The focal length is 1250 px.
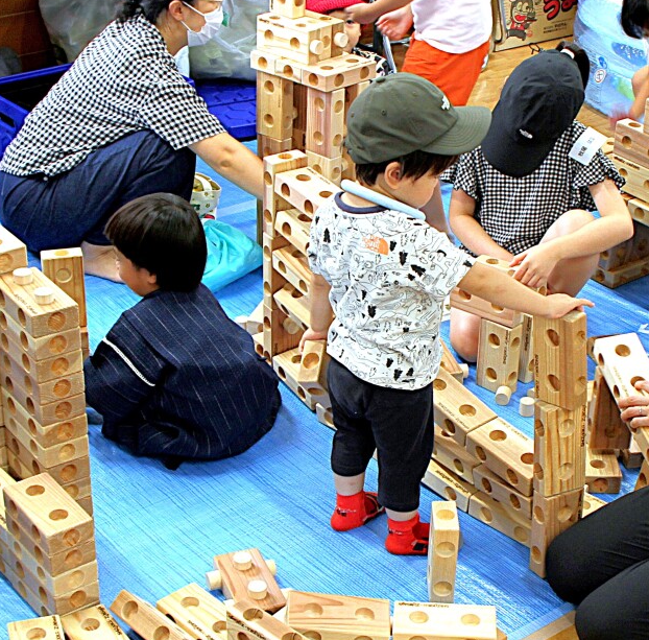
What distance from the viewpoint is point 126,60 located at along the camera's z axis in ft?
11.5

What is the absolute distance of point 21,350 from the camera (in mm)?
2333

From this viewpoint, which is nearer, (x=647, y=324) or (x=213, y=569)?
(x=213, y=569)

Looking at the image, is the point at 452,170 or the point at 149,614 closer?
the point at 149,614

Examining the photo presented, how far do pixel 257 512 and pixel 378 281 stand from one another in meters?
0.70

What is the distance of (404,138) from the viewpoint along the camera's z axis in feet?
7.36

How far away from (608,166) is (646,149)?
2.04 ft

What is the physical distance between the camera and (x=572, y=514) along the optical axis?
2557mm

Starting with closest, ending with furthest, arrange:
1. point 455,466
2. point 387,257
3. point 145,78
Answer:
1. point 387,257
2. point 455,466
3. point 145,78

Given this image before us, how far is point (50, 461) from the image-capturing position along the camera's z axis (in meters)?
2.44

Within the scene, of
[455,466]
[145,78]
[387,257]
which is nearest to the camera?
[387,257]

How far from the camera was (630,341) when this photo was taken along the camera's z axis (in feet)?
9.21

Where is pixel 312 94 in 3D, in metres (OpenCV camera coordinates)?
(-0.03, -0.57, 3.16)

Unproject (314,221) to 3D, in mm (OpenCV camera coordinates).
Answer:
(-19, -191, 2429)

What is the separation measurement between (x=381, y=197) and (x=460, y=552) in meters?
0.83

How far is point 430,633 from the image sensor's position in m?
2.31

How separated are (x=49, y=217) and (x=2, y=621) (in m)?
1.49

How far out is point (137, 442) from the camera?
114 inches

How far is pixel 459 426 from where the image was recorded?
9.01 ft

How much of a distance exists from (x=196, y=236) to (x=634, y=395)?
1.01 metres

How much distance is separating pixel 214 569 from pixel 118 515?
0.29 meters

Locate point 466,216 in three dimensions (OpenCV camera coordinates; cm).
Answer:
(37, -27, 321)

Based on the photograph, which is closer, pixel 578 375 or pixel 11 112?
pixel 578 375
